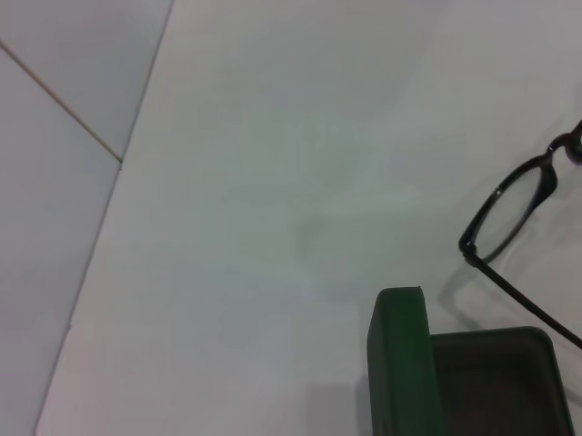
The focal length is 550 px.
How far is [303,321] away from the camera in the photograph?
1.050ft

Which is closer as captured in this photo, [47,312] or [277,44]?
[47,312]

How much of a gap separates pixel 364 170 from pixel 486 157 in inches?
2.92

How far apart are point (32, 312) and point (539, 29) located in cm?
37.3

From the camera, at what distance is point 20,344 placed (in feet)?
1.123

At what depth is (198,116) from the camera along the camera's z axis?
0.446 m

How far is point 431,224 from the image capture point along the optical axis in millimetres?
321

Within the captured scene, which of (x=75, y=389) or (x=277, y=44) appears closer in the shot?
(x=75, y=389)

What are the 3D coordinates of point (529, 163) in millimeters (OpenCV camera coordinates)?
(139, -33, 318)

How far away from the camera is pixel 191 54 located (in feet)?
1.612

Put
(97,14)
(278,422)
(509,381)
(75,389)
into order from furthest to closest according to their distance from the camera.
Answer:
(97,14) > (75,389) > (278,422) > (509,381)

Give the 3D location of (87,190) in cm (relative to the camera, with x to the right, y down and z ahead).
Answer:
(-14.4, -2.2, 40.7)

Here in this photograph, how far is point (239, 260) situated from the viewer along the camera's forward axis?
1.176 feet

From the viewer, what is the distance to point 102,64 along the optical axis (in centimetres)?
43.5

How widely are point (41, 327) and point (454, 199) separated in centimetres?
26.9

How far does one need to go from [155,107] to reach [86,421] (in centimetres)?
25.5

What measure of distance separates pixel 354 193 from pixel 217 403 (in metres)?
0.151

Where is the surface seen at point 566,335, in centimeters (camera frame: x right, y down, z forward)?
(13.3, 5.5, 26.5)

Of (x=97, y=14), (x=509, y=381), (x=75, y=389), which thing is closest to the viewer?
(x=509, y=381)

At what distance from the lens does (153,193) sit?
419 mm

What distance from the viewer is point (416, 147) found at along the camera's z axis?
353 millimetres

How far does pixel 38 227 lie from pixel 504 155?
0.292 m
